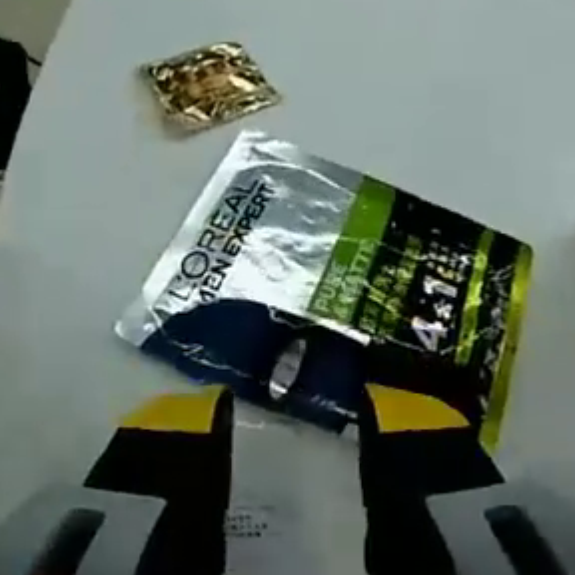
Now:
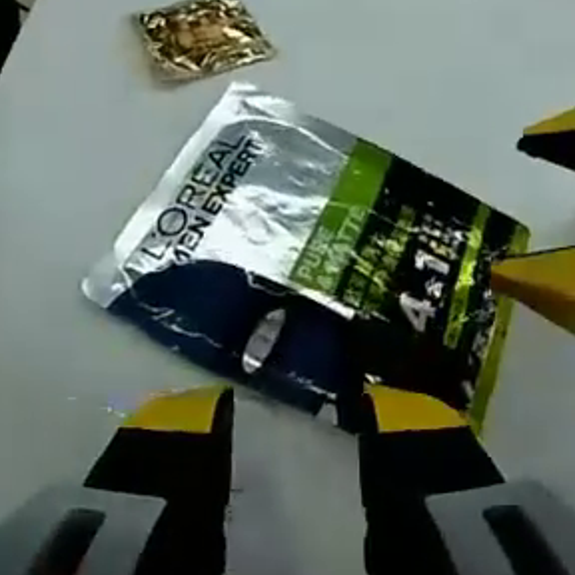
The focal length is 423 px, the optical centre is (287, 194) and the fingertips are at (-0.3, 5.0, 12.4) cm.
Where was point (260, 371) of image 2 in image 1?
[286, 397]
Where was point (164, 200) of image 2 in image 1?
[186, 245]
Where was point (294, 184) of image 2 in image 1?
[306, 223]
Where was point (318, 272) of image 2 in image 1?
[334, 303]
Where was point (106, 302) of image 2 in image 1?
[139, 341]
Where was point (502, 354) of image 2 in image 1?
[512, 368]
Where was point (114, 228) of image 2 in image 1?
[142, 273]
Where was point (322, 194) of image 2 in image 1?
[332, 231]
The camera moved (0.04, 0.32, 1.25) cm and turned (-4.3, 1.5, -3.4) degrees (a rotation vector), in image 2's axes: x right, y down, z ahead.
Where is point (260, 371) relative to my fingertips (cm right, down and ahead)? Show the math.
Match in image 1: (286, 397)
Lens distortion: too large to triangulate
Estimated depth ≈ 13.5 cm
Right of the camera ≈ -0.9 cm
Down from the camera ≈ 6.0 cm
Offset = (right, down, depth) − fingertips = (-0.9, 6.0, 13.5) − (-0.3, 5.0, 12.4) = (-0.6, 1.0, 1.1) cm
Would the fingertips close on that exact spot? maybe
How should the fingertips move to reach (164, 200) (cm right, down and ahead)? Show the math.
Match in image 1: (186, 245)
Lens distortion: small
Without the rotation = (186, 245) rotated by (4.3, -1.5, 3.4) degrees = (173, 207)
Parallax in x = 173 − 164 = 9 px, too small to triangulate
Estimated depth ≈ 16.4 cm
Right of the camera = (x − centre x) × depth ÷ focal length = (164 − 287) × 16.4 ÷ 423 = -4.8 cm
Down from the camera = (y − centre y) × depth ÷ focal length = (200 − 194) × 16.4 ÷ 423 = 0.2 cm
Offset = (right, down, depth) − fingertips = (-4.8, 0.2, 16.4) − (-0.3, 5.0, 12.4) = (-4.5, -4.8, 4.0) cm
Would the fingertips close on that exact spot? no
